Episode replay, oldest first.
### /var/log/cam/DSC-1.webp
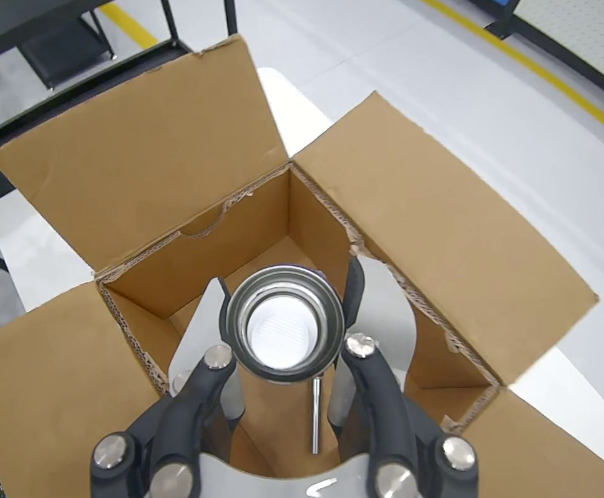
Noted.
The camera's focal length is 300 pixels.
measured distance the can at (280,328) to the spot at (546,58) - 254 centimeters
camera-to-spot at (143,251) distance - 29 centimeters
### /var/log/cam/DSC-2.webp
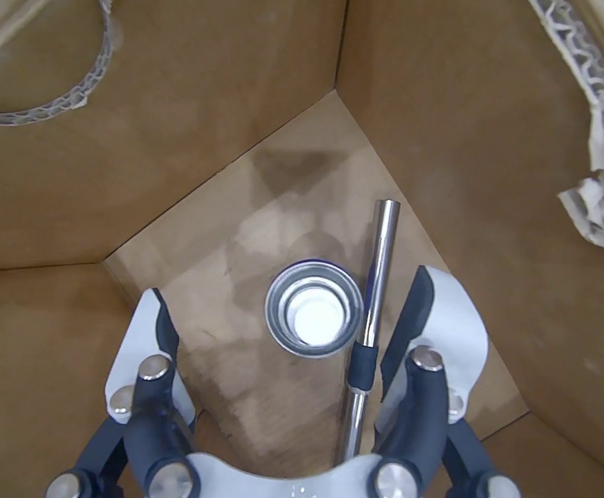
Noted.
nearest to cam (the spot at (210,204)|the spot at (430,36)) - The spot at (430,36)
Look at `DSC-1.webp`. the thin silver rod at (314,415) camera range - 36 centimeters
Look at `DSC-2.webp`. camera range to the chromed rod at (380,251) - 21 centimeters
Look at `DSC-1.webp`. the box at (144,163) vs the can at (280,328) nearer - The can
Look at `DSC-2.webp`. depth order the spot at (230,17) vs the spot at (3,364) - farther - The spot at (3,364)
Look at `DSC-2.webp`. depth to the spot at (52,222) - 15 centimeters
